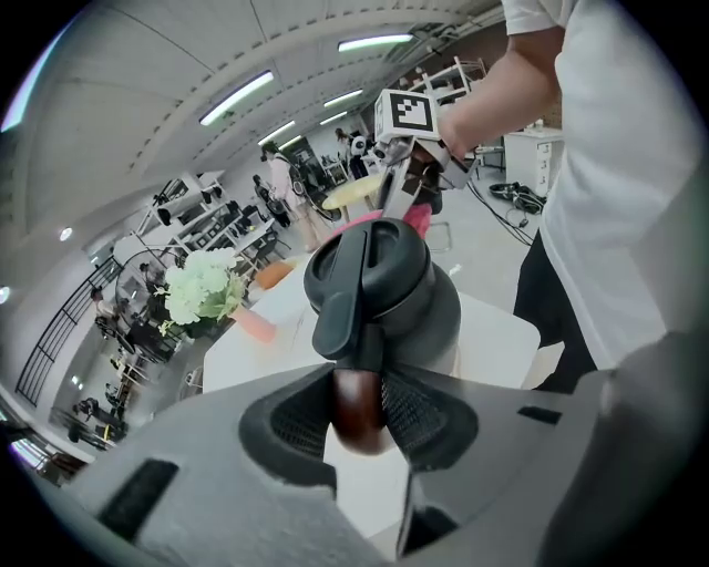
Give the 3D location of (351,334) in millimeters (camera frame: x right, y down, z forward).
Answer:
(-1, 26, 79)

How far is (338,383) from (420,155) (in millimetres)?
250

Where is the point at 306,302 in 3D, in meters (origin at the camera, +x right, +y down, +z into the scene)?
(-0.136, 0.061, 0.463)

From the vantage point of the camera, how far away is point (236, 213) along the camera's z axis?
2998 mm

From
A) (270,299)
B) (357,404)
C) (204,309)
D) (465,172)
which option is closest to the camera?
(357,404)

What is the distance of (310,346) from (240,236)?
351.8 cm

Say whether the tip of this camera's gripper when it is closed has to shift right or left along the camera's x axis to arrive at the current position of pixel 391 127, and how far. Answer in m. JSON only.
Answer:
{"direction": "right", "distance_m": 0.035}

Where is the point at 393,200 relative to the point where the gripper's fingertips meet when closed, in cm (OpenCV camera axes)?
(4.3, -15.8, 9.0)

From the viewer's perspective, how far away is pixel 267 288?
1616 millimetres

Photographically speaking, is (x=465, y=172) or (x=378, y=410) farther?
(x=465, y=172)

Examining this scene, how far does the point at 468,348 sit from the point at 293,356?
0.348 metres

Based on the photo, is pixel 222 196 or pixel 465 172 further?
pixel 222 196

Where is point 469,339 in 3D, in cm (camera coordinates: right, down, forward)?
(18.3, 9.2, 22.6)

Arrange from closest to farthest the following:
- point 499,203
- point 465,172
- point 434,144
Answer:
point 434,144 → point 465,172 → point 499,203

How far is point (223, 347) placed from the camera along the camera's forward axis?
1.615 ft

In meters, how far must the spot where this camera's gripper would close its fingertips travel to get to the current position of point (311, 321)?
0.317

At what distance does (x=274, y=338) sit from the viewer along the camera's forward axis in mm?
416

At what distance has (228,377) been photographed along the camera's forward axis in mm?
383

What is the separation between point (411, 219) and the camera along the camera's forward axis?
22.8cm

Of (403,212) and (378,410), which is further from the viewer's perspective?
(403,212)

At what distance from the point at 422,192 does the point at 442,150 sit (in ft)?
0.244

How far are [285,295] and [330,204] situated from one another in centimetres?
97.0

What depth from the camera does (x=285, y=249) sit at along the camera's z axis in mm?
3063

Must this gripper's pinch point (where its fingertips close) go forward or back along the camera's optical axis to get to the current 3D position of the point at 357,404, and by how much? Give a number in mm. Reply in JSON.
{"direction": "back", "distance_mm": 30}

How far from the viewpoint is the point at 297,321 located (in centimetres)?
42.4

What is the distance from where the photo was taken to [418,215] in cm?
22.4

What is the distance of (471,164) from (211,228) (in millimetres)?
3498
